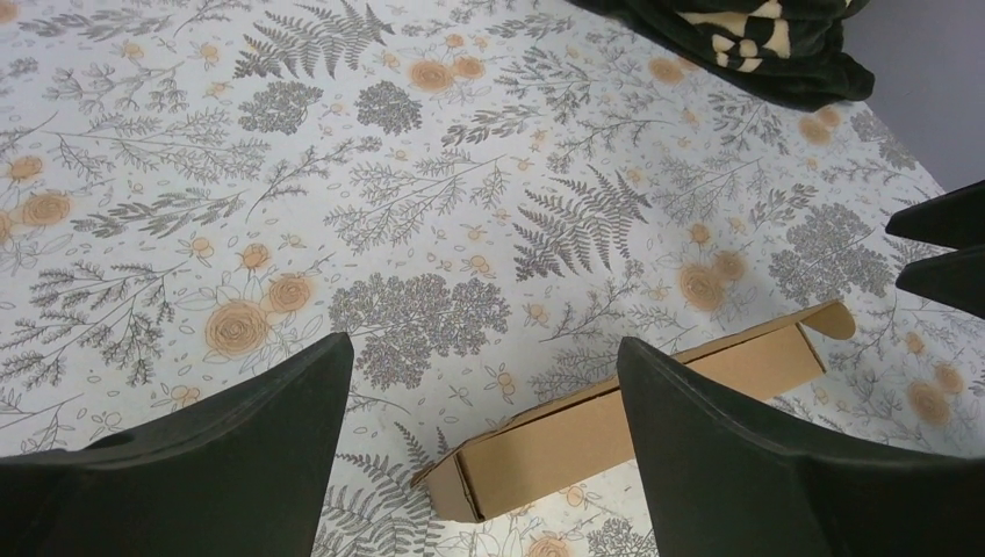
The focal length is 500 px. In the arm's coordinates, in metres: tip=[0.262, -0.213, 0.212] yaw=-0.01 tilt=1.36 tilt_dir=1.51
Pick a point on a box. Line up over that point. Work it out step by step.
Box: at (562, 441)
Spot straight below the gripper: (428, 453)
Offset right in the picture ≈ 0.047 m
Offset up in the picture ≈ -0.014 m, after correcting for the viewing angle (in raw pixels, the point is above the landing spot)
Picture right, in the arm's axes = (cos(yaw), sin(yaw)) = (cos(-0.01), sin(-0.01)) = (1.000, -0.010)
Picture up, in the arm's axes = (-sin(yaw), cos(yaw)) = (0.010, 1.000)
Move = offset right · picture right + offset up · picture up = 0.047 · (1.000, -0.010) + (-0.014) · (0.010, 1.000) = (0.047, -0.014) m
Goal = tip + move = (0.262, -0.213) + (0.047, -0.014) = (0.309, -0.227) m
Distance to move = √(0.047² + (-0.014)²) = 0.049 m
Lined up before the move (within 0.02 m)? 0.049 ≥ 0.02, so no
